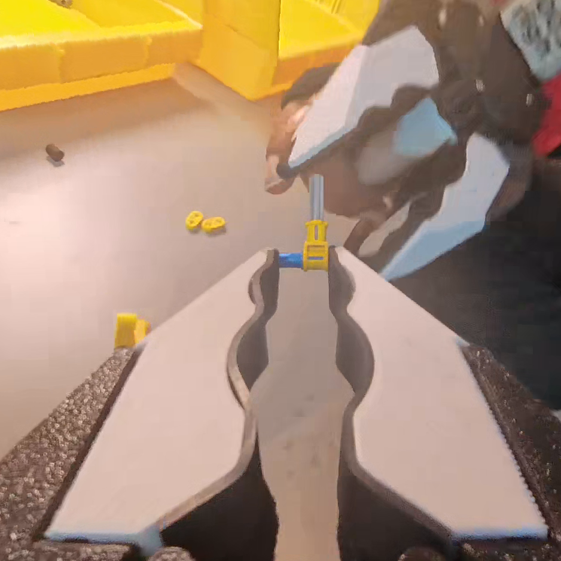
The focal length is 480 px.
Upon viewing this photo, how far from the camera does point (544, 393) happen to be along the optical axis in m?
0.289

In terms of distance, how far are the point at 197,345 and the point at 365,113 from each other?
4.20 inches

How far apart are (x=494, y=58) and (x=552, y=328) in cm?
19.7

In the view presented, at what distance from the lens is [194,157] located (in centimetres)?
36.8

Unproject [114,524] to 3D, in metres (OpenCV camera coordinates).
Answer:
(-0.022, 0.033, 0.064)

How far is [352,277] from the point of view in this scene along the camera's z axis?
0.385ft

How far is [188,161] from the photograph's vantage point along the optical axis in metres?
0.362

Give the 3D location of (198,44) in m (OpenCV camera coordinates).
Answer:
(-0.066, -0.194, 0.413)

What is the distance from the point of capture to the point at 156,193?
32.4 cm

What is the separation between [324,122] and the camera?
15.8cm

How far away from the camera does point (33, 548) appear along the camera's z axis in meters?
0.062

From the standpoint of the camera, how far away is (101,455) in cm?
7.4

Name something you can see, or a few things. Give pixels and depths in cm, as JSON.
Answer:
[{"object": "small yellow-and-blue connector", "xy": [313, 255], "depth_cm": 14.9}]
